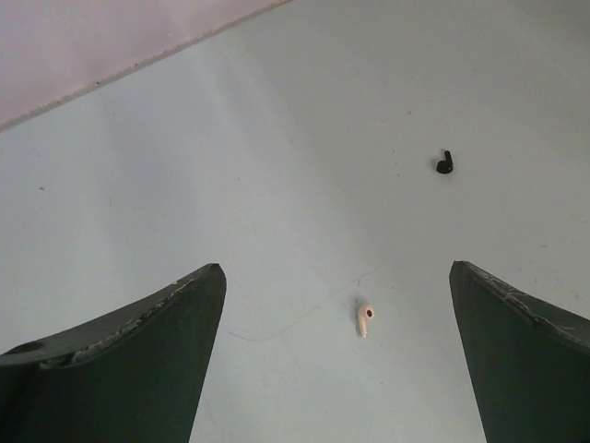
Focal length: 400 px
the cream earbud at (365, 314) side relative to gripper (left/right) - Right.
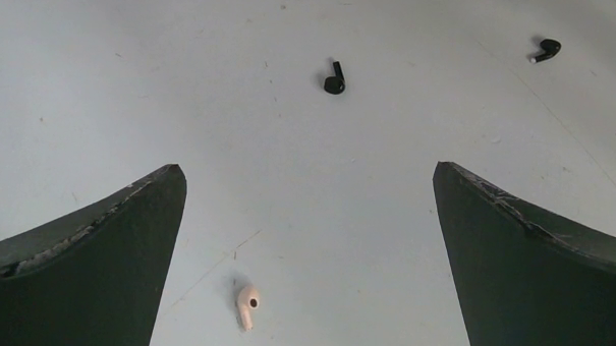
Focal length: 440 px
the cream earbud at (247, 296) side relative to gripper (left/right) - Left.
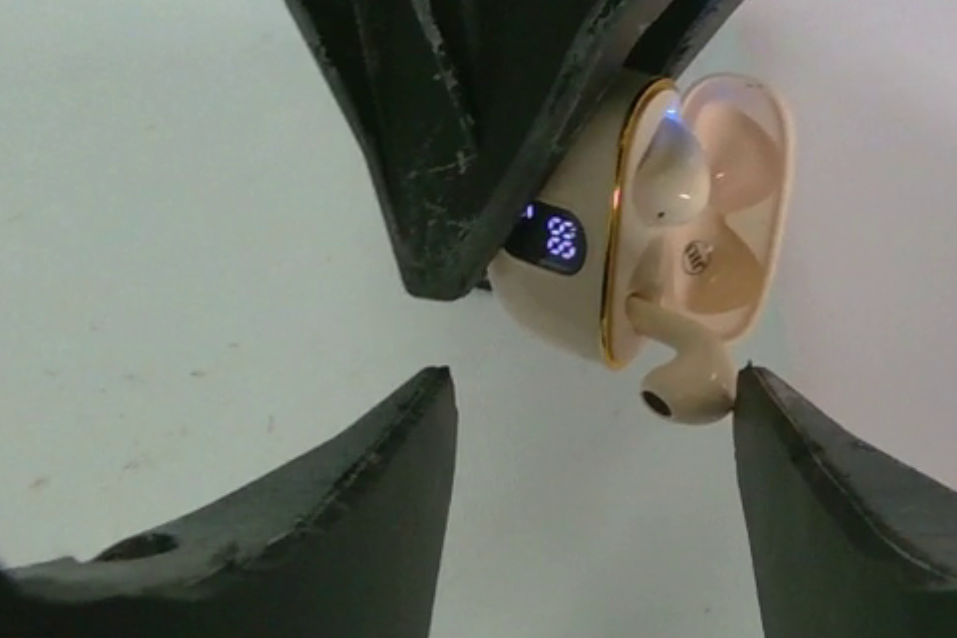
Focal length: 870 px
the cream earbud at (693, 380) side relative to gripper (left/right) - Right.
